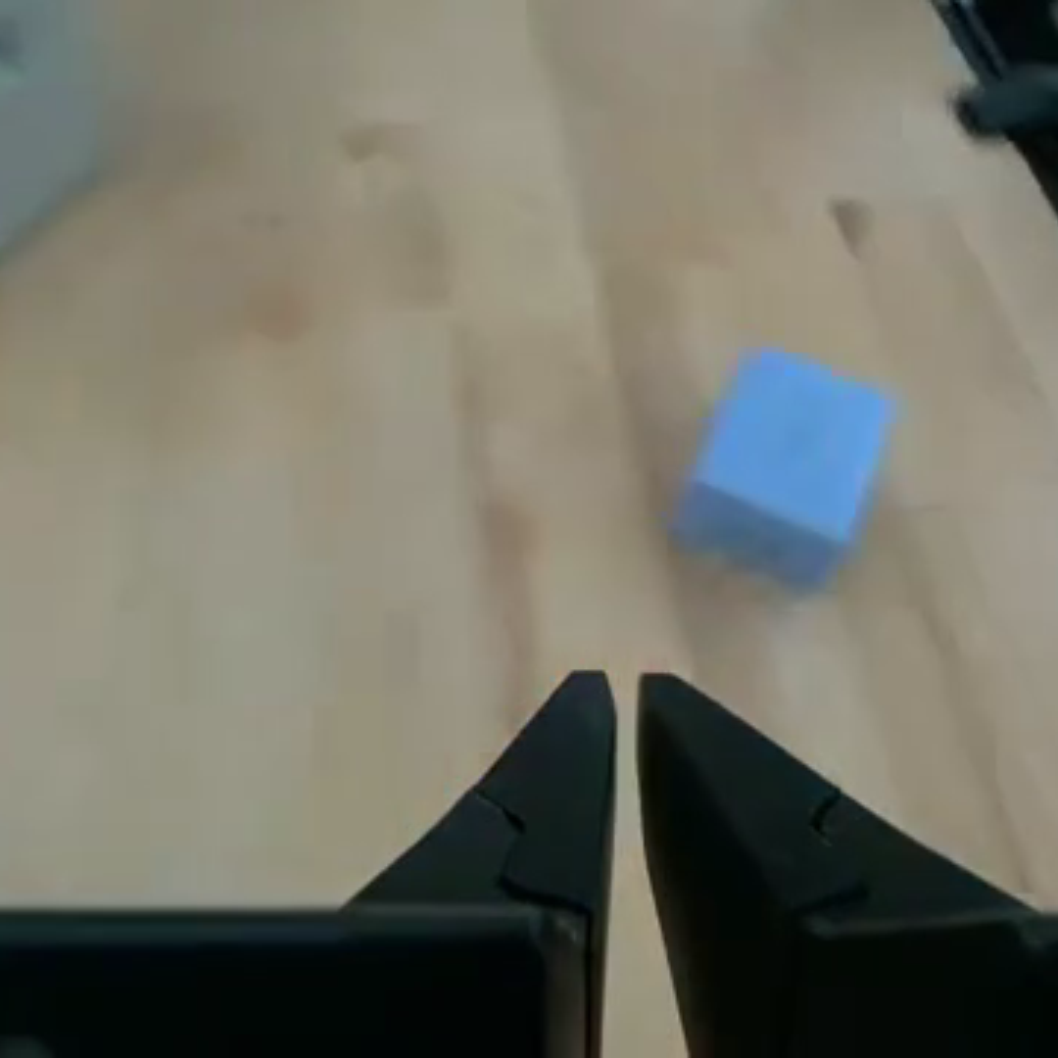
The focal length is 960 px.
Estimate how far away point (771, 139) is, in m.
0.38
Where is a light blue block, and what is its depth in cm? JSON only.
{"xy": [771, 512], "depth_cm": 24.9}
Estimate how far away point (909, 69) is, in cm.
41.9
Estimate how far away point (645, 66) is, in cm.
39.9
